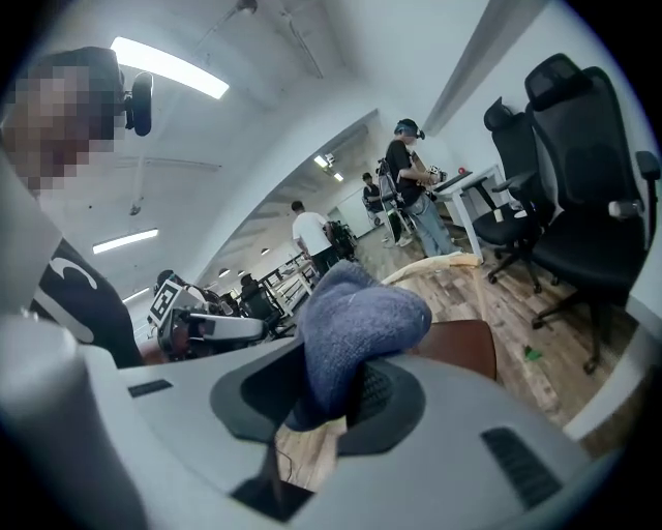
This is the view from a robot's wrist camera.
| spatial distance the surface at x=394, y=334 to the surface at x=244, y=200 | 3.20 m. |
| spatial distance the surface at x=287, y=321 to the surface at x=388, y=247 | 2.73 m. |
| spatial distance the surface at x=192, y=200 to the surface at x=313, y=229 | 2.99 m. |
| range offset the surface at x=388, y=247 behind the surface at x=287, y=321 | 0.46 m. |
